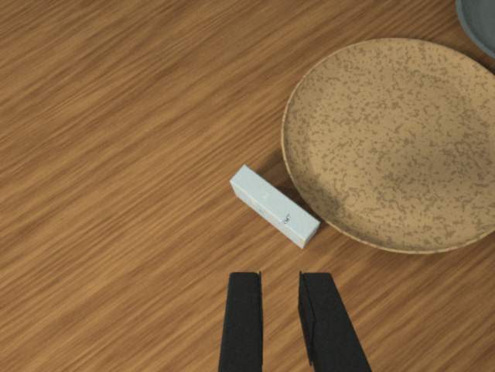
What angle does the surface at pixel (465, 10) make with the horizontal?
about 37°
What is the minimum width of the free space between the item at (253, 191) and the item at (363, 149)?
about 7 millimetres
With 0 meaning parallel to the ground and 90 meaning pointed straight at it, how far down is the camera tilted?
about 70°
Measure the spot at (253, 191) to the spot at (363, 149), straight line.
about 98 millimetres
